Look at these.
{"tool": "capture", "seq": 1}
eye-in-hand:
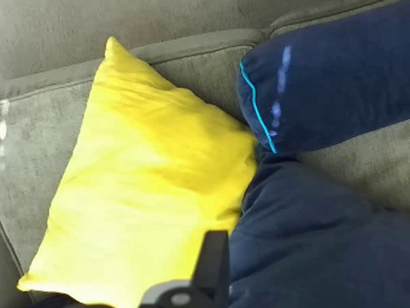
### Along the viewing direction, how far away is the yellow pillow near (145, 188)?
75.3 cm

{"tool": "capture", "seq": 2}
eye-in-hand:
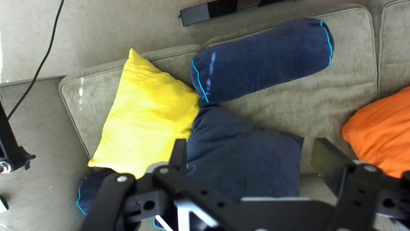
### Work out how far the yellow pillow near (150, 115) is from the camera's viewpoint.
73.6 cm

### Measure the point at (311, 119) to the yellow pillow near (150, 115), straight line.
56.1 cm

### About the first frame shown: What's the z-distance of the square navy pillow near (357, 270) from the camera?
64.5 cm

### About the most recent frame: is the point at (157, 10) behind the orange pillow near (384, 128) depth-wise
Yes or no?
yes

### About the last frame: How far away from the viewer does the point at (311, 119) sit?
84.4 cm

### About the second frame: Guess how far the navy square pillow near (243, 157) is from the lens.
67.3 cm

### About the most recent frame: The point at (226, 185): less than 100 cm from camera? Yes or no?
yes

